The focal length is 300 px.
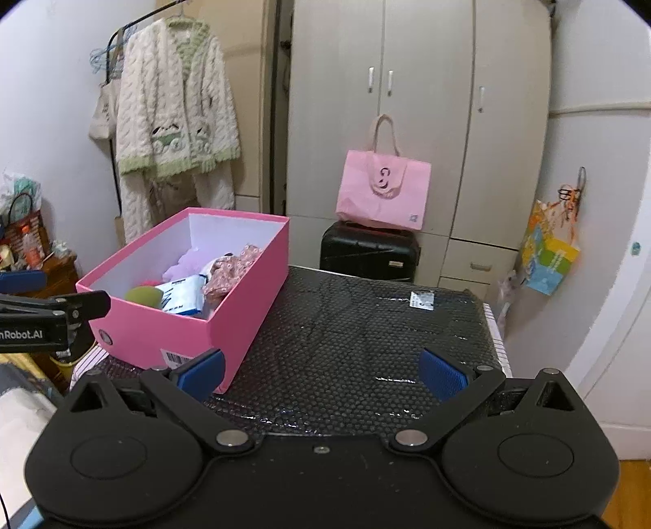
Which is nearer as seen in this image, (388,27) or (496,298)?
(388,27)

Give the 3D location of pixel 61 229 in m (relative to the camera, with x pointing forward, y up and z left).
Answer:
(1.075, 0.271, 1.276)

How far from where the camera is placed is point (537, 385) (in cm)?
6.7

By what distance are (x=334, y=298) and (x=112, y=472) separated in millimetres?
464

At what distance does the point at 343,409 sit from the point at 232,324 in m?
0.150

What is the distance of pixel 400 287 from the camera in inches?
20.64

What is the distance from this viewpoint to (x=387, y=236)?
1062mm

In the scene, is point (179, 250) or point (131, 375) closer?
point (131, 375)

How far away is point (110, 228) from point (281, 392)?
1.584 m

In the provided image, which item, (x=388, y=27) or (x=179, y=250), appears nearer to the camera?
(x=179, y=250)

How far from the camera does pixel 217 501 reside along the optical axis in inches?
1.48

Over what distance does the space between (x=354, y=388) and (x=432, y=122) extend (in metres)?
1.020

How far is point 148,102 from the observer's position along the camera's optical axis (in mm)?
772

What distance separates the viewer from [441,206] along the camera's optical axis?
111.2 centimetres

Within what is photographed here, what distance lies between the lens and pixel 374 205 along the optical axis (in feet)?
3.400

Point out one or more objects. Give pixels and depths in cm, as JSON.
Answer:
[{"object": "pink bag", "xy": [382, 187], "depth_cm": 102.2}, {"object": "box", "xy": [183, 325], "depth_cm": 25.8}, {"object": "black suitcase", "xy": [368, 250], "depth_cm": 103.5}, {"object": "table", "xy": [366, 325], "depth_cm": 43.9}]

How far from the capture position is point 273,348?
389mm

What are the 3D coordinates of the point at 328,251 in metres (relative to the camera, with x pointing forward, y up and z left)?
(1.079, 0.117, -0.027)
